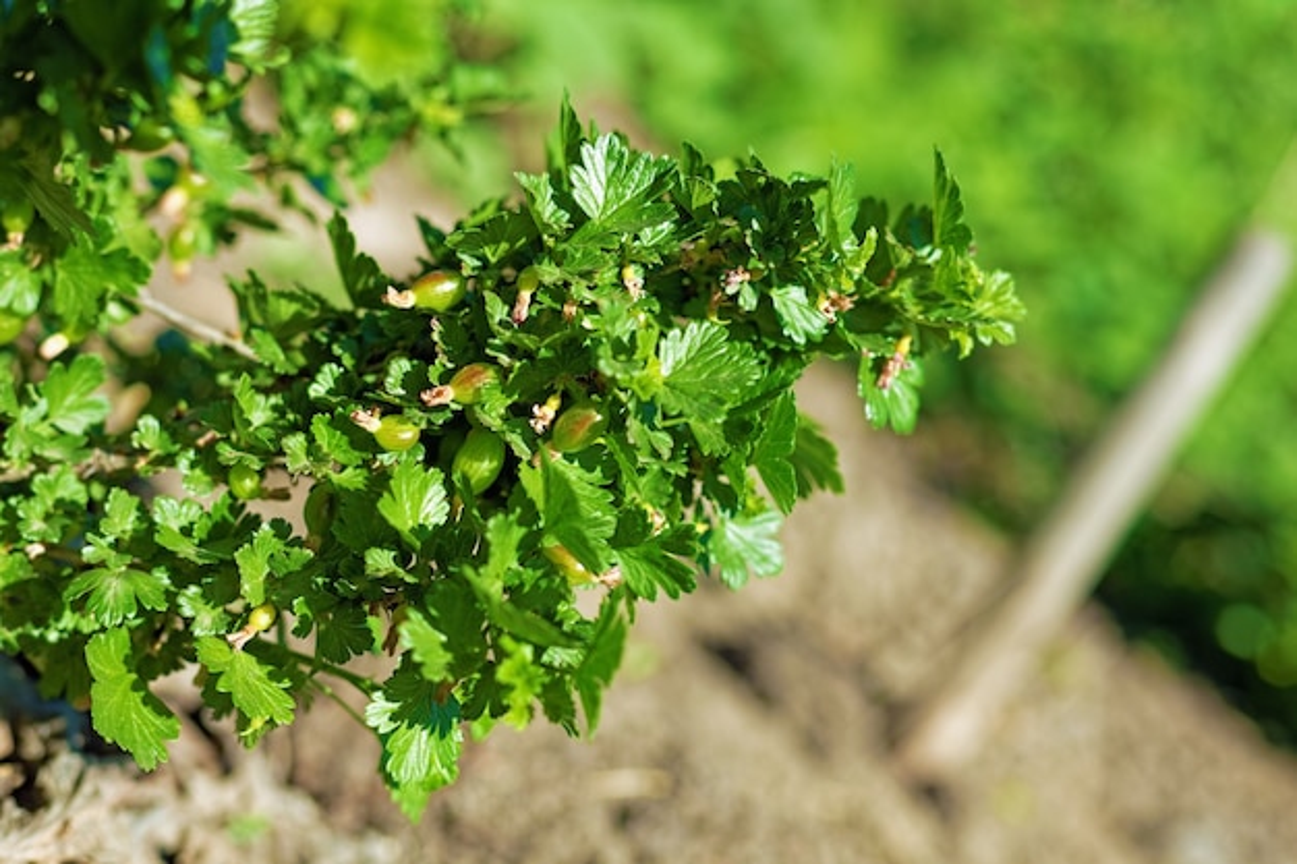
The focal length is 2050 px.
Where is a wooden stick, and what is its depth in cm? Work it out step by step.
Location: (1094, 510)
Endpoints: (916, 780), (1277, 237)
Span in the image = sqrt((1277 - 916)^2 + (780 - 237)^2) = 652 px
Physical span ≈ 34.7 cm
Depth = focal length * physical span / span in the image = 2050 * 34.7 / 652 = 109.1 cm
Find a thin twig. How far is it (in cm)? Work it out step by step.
Location: (195, 326)
Endpoints: (139, 297), (260, 359)
Span in the image = sqrt((260 - 139)^2 + (359 - 297)^2) = 136 px
Physical span ≈ 4.2 cm
Depth = focal length * physical span / span in the image = 2050 * 4.2 / 136 = 63.3 cm
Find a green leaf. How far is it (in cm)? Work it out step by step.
Location: (415, 738)
Endpoints: (407, 666), (417, 819)
Span in the image = sqrt((417 - 407)^2 + (819 - 666)^2) = 153 px
Physical span ≈ 3.9 cm
Depth = focal length * physical span / span in the image = 2050 * 3.9 / 153 = 52.3 cm
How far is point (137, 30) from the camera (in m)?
0.490
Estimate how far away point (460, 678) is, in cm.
50.9
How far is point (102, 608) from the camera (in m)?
0.542
